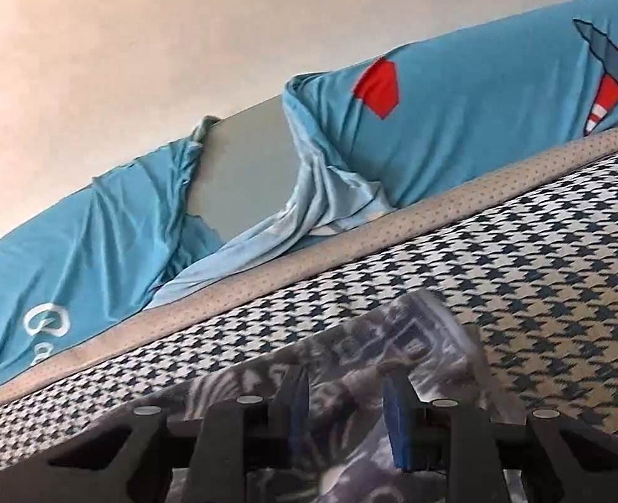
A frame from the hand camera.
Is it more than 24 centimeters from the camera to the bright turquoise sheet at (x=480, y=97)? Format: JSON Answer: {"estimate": true}
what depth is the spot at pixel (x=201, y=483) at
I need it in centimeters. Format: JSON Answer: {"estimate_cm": 6.5}
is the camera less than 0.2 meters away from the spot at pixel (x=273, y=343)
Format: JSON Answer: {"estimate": false}
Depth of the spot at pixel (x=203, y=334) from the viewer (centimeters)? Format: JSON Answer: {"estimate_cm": 45.5}
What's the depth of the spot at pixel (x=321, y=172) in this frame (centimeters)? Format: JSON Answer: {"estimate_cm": 46.8}
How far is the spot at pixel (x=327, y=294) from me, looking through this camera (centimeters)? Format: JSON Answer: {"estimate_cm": 42.3}
